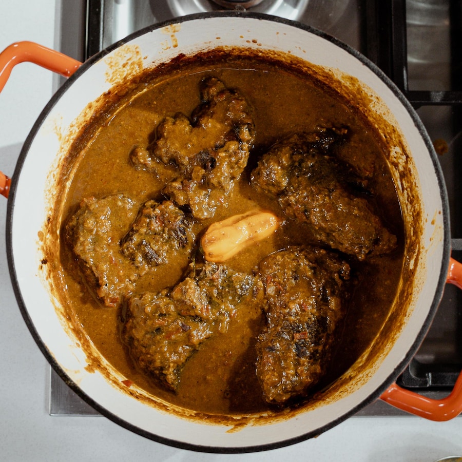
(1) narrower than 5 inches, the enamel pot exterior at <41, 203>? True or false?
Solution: false
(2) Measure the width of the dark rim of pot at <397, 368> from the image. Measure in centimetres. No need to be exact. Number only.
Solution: 27
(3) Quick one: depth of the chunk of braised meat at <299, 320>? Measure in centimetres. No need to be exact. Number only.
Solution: 52
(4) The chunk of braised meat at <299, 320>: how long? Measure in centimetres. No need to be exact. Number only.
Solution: 11
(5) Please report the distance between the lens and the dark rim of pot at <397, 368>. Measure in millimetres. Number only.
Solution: 471
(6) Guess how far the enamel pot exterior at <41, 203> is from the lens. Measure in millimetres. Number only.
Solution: 530
